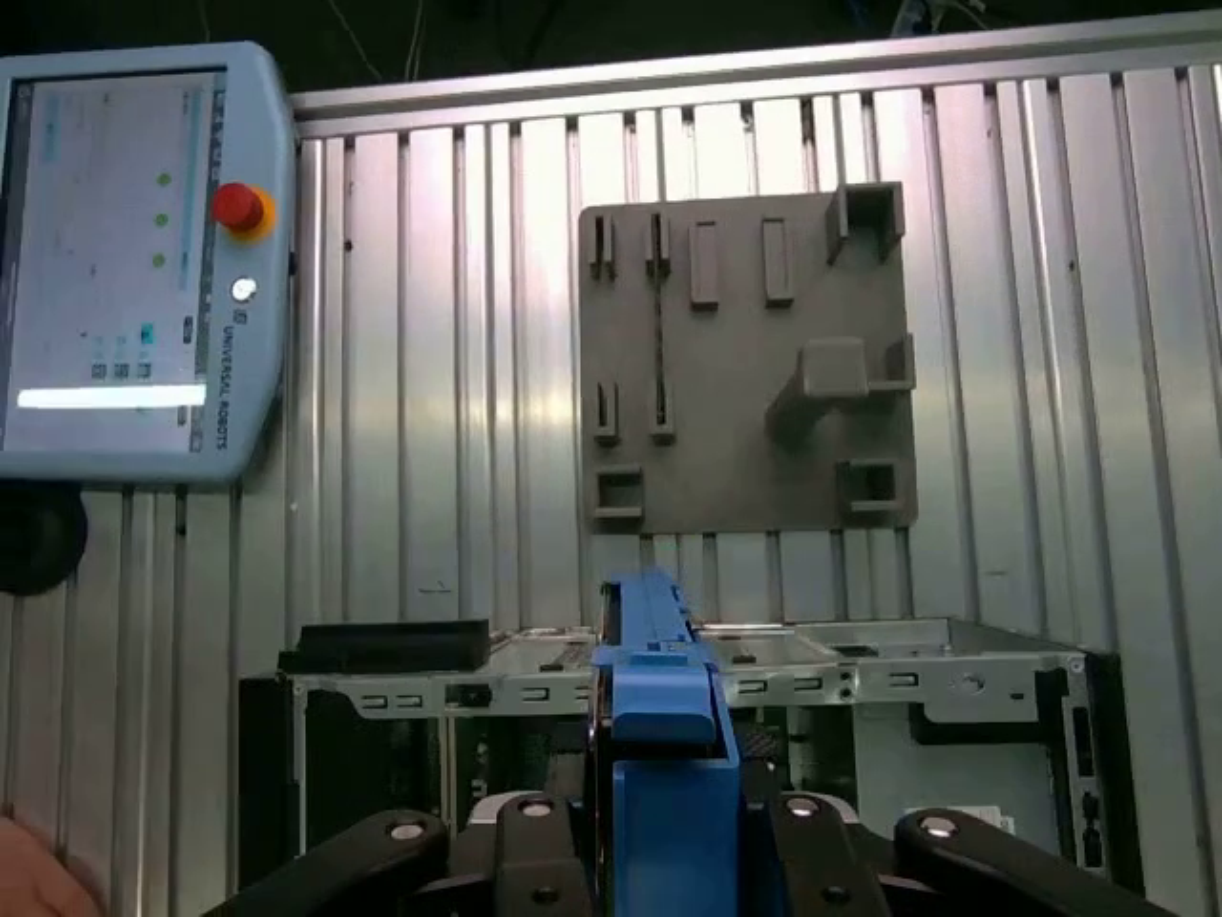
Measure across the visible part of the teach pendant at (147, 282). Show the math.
Real span ≈ 29.9 cm
Edge pixels: (147, 48), (147, 482)
Span in pixels = 482 − 48 = 434 px
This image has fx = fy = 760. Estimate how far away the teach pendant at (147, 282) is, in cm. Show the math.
Depth = focal length × real span ÷ span in pixels = 760 × 29.9 ÷ 434 = 52.4 cm
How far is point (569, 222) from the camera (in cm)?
51.8
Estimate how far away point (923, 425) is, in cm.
48.0
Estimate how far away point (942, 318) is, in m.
0.49
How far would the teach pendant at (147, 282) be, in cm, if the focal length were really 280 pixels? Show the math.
Depth = focal length × real span ÷ span in pixels = 280 × 29.9 ÷ 434 = 19.3 cm
